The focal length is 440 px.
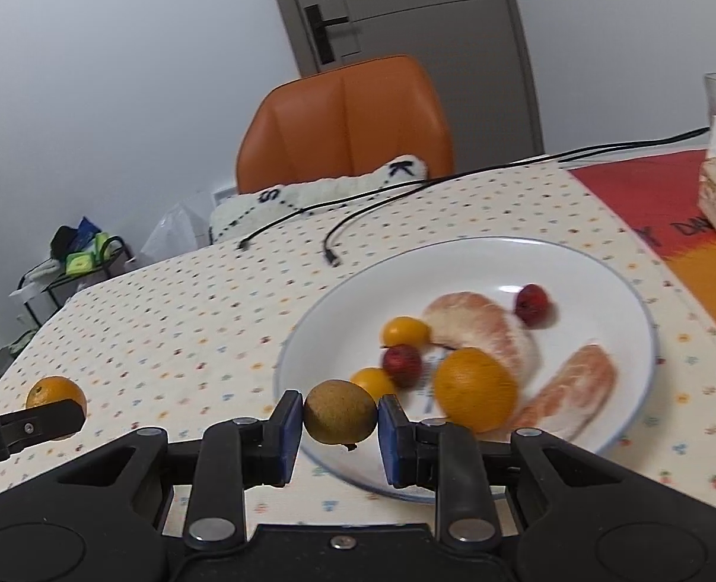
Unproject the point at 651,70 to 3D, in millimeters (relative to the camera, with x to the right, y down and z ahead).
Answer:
(701, -524, 788)

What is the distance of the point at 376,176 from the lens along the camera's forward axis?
0.799 m

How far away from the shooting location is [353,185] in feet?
2.675

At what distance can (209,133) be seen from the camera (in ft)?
5.384

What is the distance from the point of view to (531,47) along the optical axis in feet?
4.695

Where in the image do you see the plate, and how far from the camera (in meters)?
(597,272), 0.243 meters

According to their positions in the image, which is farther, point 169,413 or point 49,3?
point 49,3

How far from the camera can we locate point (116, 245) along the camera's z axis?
1.789 meters

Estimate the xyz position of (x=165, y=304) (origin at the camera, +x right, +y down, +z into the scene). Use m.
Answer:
(-0.212, 0.015, 0.458)

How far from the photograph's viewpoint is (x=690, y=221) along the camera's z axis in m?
0.325

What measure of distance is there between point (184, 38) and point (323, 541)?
1.842 m

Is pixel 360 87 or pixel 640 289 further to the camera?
pixel 360 87

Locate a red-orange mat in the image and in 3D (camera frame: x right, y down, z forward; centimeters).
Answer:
(656,189), at (32.0, -10.9, 38.8)

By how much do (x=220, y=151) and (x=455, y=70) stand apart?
985 millimetres

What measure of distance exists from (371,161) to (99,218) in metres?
1.533

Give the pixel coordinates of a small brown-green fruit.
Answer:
(340, 411)

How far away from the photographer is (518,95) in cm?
157.6

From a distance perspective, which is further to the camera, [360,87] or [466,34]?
[466,34]

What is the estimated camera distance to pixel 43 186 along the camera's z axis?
1.692 metres

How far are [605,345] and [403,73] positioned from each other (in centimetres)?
72.3
